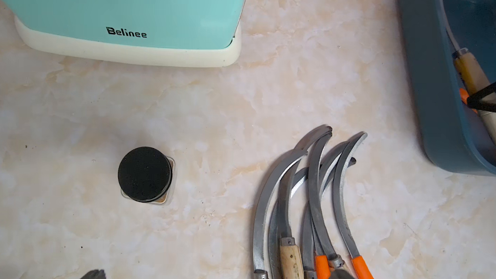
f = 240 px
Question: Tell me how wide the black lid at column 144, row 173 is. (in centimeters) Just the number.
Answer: 4.2

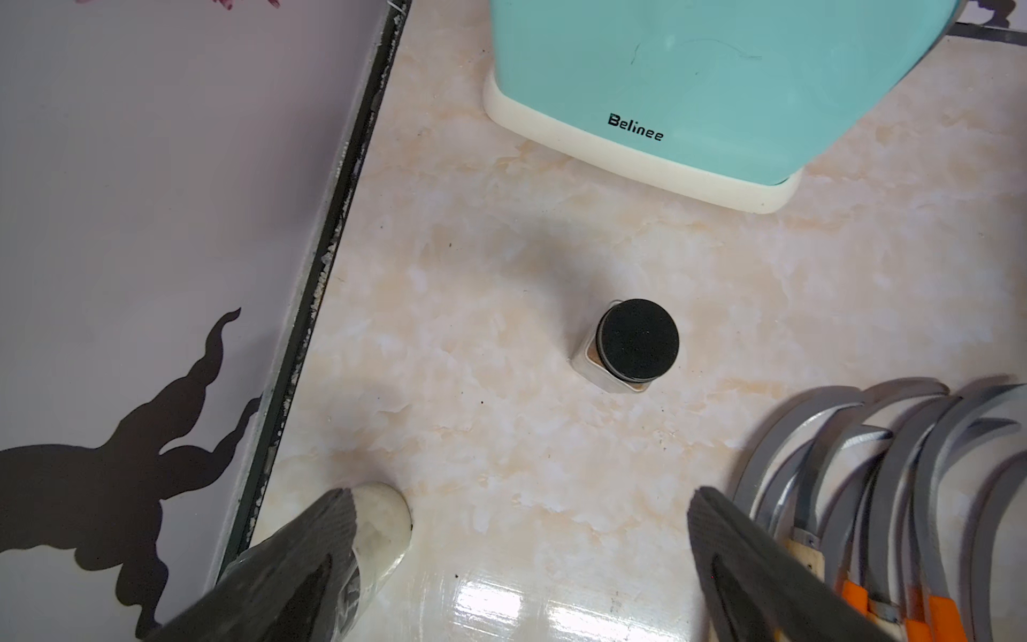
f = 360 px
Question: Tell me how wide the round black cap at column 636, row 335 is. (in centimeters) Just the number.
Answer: 4.3

